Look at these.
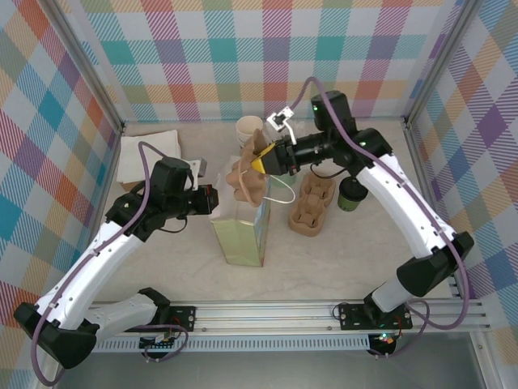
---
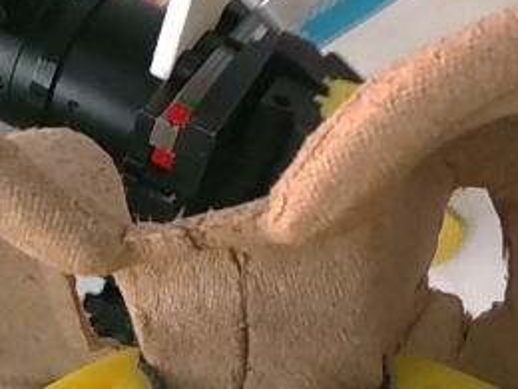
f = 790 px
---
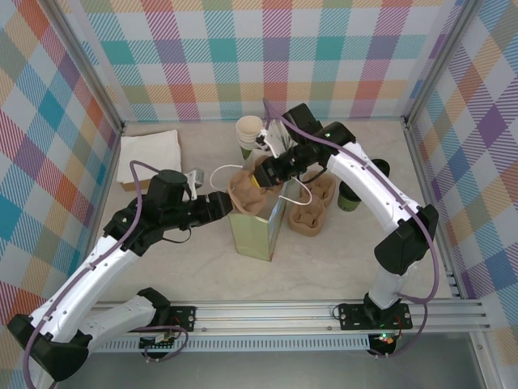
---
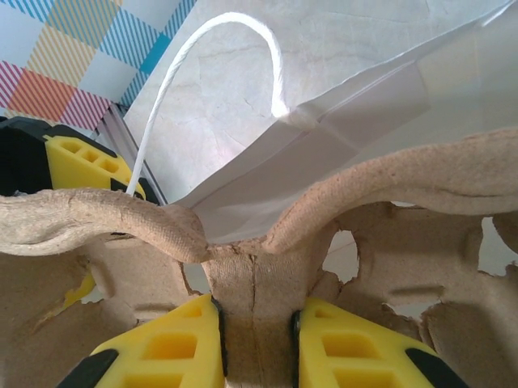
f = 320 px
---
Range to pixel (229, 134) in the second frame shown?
21.5 centimeters

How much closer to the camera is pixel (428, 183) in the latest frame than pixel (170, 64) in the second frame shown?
14.0 centimeters

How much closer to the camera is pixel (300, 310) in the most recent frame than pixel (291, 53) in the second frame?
15.6 centimeters

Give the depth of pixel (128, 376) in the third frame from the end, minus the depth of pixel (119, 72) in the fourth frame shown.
-54.6 centimeters

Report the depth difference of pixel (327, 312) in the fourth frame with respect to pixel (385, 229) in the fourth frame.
-2.5 centimeters

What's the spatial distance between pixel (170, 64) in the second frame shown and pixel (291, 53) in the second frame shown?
4.1 centimeters

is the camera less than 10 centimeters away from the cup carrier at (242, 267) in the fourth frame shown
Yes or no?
Yes

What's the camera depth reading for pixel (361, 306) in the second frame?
7.8 centimeters

